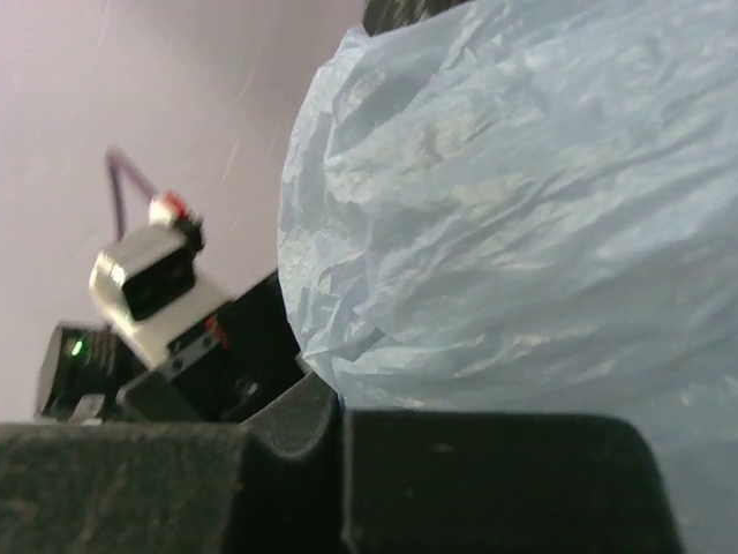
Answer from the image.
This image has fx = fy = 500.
the spot at (x=114, y=184) depth from viewpoint:
70 cm
the spot at (x=115, y=174) z-depth:
70 cm
the spot at (x=142, y=323) / the spot at (x=281, y=339) distance:
8 cm
which farther the spot at (x=1, y=32) vs the spot at (x=281, y=339):
the spot at (x=1, y=32)
foreground pick, the spot at (x=49, y=173) vs the spot at (x=142, y=323):
the spot at (x=142, y=323)
distance from camera to the spot at (x=456, y=531):
3 cm
